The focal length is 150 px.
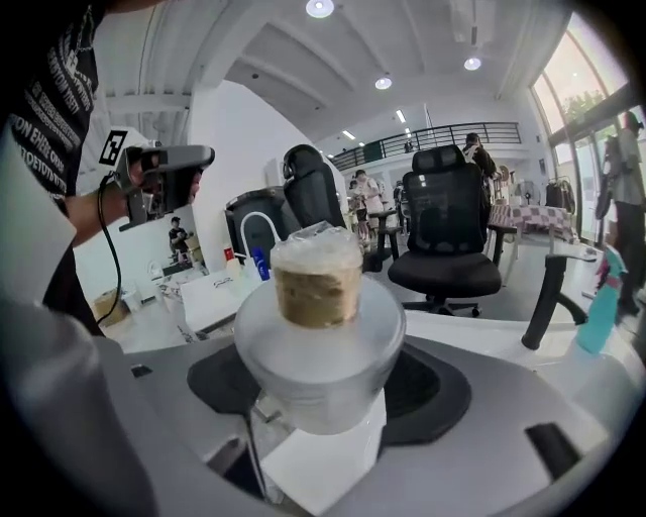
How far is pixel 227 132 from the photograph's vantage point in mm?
1715

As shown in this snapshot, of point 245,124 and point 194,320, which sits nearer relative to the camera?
point 194,320

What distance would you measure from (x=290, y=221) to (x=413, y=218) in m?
0.924

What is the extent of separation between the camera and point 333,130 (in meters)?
5.567

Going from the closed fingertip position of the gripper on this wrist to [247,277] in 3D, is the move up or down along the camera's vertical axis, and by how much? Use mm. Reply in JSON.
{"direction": "down", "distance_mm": 75}

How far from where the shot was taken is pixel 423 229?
3.003ft

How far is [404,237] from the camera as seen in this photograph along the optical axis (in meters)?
3.986

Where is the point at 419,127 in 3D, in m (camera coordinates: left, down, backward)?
(-3.899, -5.281, -4.491)

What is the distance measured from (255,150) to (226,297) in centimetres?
258.0

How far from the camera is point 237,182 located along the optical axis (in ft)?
6.564

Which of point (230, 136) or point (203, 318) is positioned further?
point (230, 136)

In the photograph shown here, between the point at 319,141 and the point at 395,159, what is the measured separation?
3644 millimetres

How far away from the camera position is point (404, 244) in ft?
10.945

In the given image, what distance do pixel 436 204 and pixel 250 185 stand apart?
2497 millimetres

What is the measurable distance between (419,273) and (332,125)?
24.027 ft

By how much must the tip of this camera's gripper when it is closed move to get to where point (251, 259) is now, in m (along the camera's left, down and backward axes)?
(0.414, -0.040, -0.733)

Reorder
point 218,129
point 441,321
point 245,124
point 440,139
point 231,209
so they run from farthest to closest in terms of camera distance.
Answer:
point 440,139 > point 245,124 > point 218,129 > point 231,209 > point 441,321

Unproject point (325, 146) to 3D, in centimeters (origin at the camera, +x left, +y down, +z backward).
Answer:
(-6.9, -514.7, -623.4)

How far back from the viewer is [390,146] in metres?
4.858

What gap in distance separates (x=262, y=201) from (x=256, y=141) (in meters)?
2.051

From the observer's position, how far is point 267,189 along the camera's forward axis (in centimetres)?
103.4

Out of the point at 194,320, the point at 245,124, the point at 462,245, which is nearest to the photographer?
the point at 194,320

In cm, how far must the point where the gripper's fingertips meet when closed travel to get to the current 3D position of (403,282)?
65.8

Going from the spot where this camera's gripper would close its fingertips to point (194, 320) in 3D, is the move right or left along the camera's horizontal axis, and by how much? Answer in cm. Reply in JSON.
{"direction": "left", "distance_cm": 53.5}

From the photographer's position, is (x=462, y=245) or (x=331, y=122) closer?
(x=462, y=245)

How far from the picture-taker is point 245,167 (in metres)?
2.077

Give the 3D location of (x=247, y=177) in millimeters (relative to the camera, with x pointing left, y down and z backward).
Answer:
(1224, -1277, -2135)
